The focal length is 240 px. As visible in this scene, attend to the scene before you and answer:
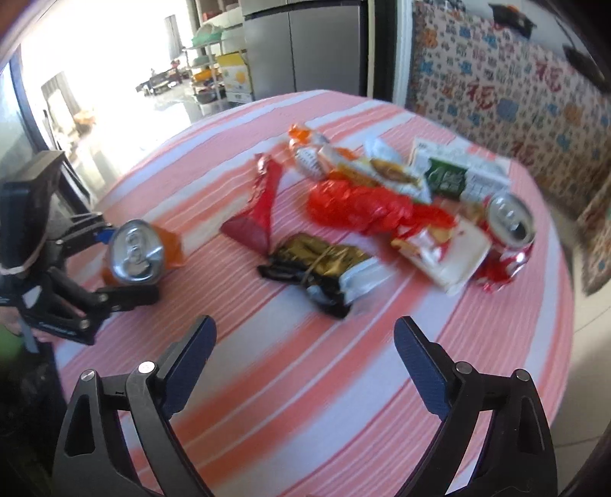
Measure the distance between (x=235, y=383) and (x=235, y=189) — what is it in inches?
7.86

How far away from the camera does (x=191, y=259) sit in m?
0.199

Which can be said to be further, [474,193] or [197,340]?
[474,193]

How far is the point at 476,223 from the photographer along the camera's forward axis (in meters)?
0.178

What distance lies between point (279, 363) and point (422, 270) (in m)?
0.132

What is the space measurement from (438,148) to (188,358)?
0.899 feet

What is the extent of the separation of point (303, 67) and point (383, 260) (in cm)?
118.3

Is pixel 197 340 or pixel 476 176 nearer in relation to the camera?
pixel 197 340

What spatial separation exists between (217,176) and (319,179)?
132mm

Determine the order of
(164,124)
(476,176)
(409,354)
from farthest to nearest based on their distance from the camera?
(164,124) > (476,176) > (409,354)

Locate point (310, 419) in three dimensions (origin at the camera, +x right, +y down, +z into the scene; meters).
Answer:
(0.005, 0.103, 0.117)

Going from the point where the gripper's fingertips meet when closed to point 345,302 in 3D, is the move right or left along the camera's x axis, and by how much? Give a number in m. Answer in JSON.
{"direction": "right", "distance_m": 0.027}

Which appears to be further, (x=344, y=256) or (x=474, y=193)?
(x=474, y=193)

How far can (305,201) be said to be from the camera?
228mm

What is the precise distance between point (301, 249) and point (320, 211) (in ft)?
0.123

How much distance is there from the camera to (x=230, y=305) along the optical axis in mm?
171

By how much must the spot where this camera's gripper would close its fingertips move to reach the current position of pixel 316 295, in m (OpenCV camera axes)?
(0.008, -0.009, 0.021)

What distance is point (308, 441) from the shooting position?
0.356 feet

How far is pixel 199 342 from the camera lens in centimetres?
9.0

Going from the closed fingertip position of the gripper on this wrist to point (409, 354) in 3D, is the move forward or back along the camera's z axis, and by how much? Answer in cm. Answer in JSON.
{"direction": "back", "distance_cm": 4.2}

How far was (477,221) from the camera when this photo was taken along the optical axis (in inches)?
7.06

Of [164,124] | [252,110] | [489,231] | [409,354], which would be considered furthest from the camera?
[164,124]

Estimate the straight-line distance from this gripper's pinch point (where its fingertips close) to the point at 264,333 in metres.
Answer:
0.042

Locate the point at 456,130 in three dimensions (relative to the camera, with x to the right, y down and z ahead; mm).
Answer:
(627, -498, 700)

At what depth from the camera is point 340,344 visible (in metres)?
0.149

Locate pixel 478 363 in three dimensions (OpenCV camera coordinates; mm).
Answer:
(129, 80, 121)

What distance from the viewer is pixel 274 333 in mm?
154
